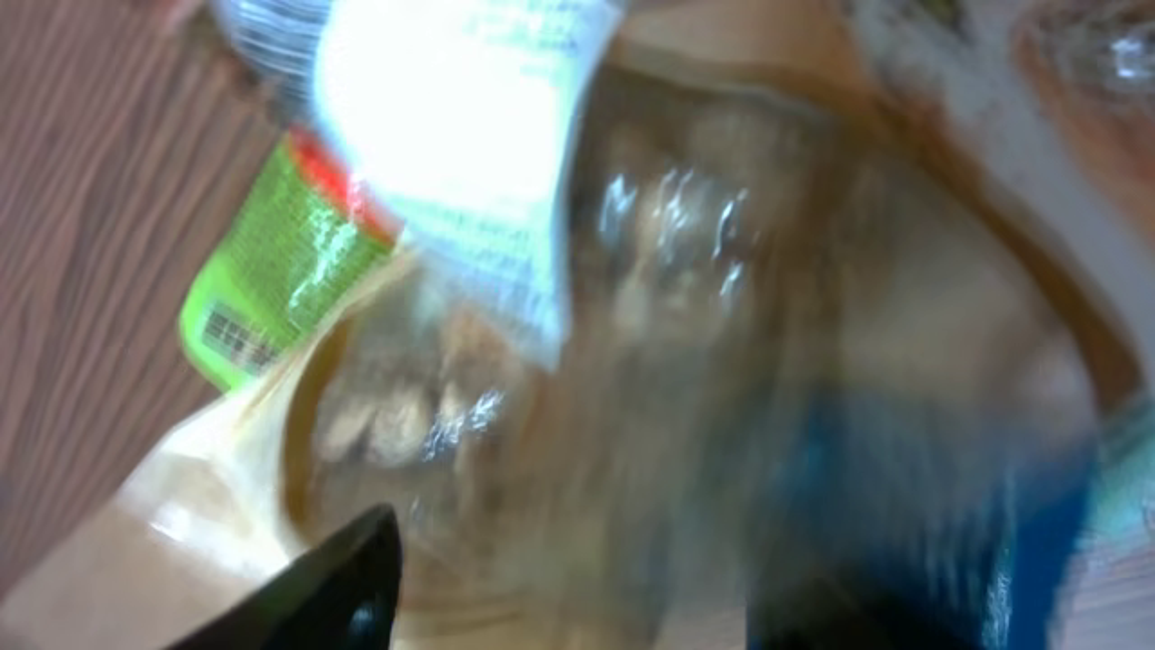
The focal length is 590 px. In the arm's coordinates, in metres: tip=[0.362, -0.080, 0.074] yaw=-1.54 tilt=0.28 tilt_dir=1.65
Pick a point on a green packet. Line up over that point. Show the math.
Green packet: at (253, 297)
Spot straight below the gripper: (653, 330)
Offset right in the image ≈ -0.096 m
Offset up in the image ≈ 0.014 m
Image right, in the arm's axes = (cos(yaw), sin(yaw)) = (cos(-1.54), sin(-1.54)) = (0.031, -1.000)
Image up, in the arm's axes = (-sin(yaw), cos(yaw)) = (1.000, 0.031)
Move = offset right · image right + offset up · image up = -0.096 · (0.031, -1.000) + 0.014 · (1.000, 0.031) = (0.011, 0.096) m
Goal = tip + move = (0.362, -0.080) + (0.011, 0.096) = (0.373, 0.016) m
Length of the move = √(0.011² + 0.096²) = 0.097 m
Lined up before the move (within 0.02 m)? 0.097 ≥ 0.02, so no
